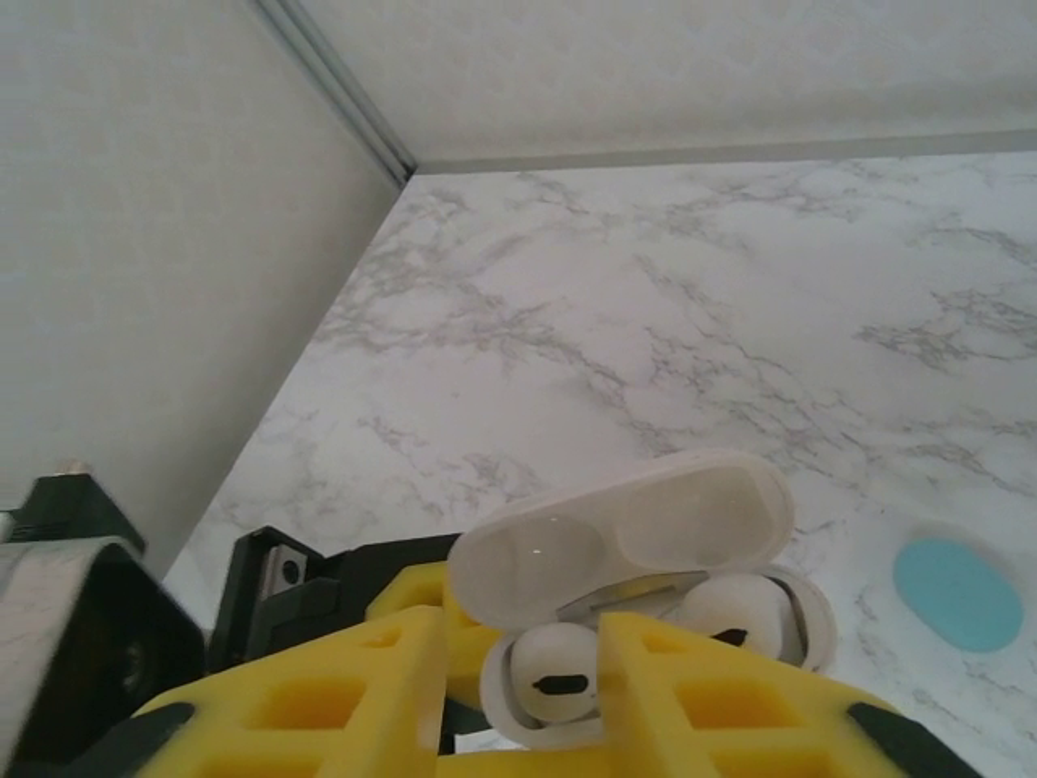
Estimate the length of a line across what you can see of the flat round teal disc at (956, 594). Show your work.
Real size ≈ 4.4 cm
Edge pixels: (930, 626), (986, 560)
Size in pixels = √((986 - 930)² + (626 - 560)²) = 87 px
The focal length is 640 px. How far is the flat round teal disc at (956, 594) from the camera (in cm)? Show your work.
Distance = focal length · real size / size in pixels = 640 · 4.4 / 87 = 32.4 cm
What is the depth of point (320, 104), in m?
0.762
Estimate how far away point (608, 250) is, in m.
0.587
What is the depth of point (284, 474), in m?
0.631
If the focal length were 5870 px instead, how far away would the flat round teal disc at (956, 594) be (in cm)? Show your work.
Distance = focal length · real size / size in pixels = 5870 · 4.4 / 87 = 296.9 cm
